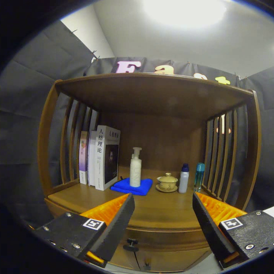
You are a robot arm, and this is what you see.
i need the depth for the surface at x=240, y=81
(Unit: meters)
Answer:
0.969m
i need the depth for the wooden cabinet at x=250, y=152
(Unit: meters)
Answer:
0.202m
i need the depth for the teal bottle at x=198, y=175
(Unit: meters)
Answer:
0.429m
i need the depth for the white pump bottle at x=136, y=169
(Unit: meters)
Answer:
0.460m
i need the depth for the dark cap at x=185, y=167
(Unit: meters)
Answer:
0.424m
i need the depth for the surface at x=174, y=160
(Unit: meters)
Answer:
0.539m
